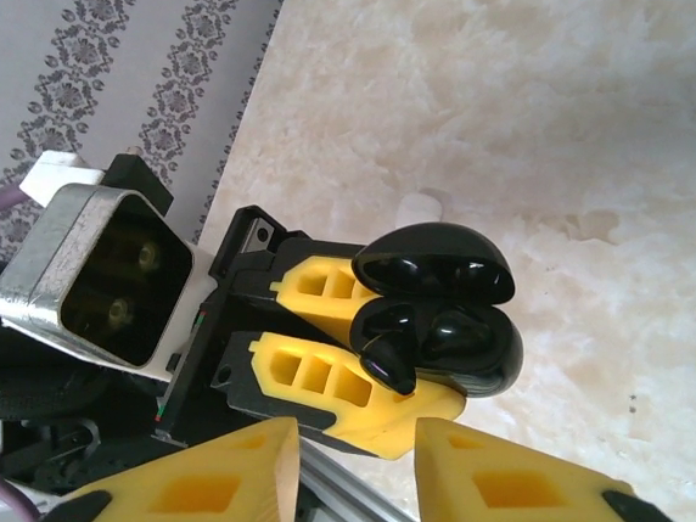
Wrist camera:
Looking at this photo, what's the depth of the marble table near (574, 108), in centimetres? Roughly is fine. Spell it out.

forty centimetres

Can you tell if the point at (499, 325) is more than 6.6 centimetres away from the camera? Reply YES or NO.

YES

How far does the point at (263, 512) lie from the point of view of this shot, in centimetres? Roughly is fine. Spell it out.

six centimetres

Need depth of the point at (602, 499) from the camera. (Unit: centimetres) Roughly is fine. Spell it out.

six centimetres

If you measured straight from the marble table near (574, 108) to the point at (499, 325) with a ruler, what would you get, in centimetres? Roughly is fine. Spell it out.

thirty-five centimetres

